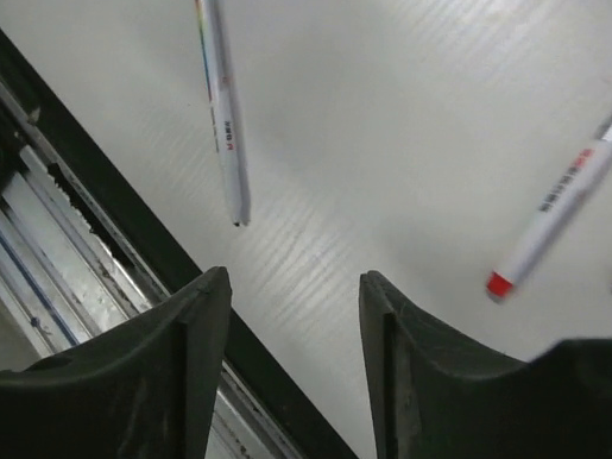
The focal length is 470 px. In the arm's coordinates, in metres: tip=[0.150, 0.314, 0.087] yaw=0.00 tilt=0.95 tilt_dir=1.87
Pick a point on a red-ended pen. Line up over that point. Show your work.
Red-ended pen: pixel (597, 156)
Going straight down, the gripper lands at: (365, 258)
Offset right in the image: about 0.095 m
Offset up in the image: about 0.044 m
Image right, in the arm's axes = (cos(yaw), sin(yaw)) = (cos(0.00), sin(0.00)) = (1.000, 0.000)
Image up, in the arm's axes = (-sin(yaw), cos(yaw)) = (0.000, 1.000)
Move = offset right * image right + offset up * image up = 0.095 * (1.000, 0.000) + 0.044 * (0.000, 1.000) = (0.095, 0.044) m
New position = tip + move = (0.150, 0.314) + (0.095, 0.044) = (0.245, 0.358) m
Distance to move = sqrt(0.095^2 + 0.044^2) = 0.105 m
Lined up already (within 0.02 m)? 0.105 >= 0.02, so no
